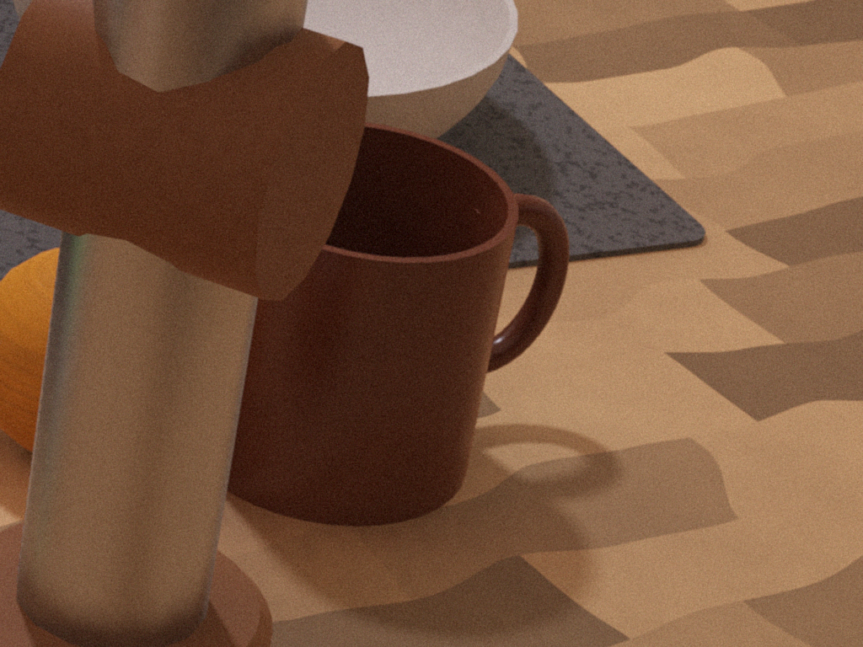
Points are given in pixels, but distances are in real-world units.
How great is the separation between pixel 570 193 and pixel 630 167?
0.037 meters

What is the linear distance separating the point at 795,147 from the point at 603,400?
23.2cm

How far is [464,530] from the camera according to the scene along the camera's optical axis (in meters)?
1.024

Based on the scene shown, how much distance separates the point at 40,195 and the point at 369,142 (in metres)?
0.242

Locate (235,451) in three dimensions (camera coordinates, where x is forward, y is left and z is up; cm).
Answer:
(101.3, 5.9, -3.9)

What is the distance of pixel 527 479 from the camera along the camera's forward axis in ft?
3.462

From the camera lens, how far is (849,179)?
1.285m

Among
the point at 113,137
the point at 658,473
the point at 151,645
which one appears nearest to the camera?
the point at 113,137

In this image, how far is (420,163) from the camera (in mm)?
1047

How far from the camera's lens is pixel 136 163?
0.802 meters

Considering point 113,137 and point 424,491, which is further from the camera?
point 424,491

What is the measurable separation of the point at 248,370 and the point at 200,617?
0.405 feet

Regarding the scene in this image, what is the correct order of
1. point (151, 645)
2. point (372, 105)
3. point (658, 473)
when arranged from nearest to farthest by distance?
1. point (151, 645)
2. point (658, 473)
3. point (372, 105)

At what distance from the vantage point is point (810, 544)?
1.050 metres

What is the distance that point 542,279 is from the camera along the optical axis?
106.7 cm

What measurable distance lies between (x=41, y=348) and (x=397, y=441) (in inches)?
4.29

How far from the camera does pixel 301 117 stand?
800mm

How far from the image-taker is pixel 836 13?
1.424m

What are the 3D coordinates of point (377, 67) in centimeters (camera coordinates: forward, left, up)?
(126.5, 2.0, 9.6)

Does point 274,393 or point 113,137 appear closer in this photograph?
point 113,137

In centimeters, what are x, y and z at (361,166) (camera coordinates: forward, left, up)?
(105.1, 2.2, 4.9)

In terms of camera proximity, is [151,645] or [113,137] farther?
[151,645]

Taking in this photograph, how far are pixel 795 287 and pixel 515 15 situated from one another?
14.0 centimetres
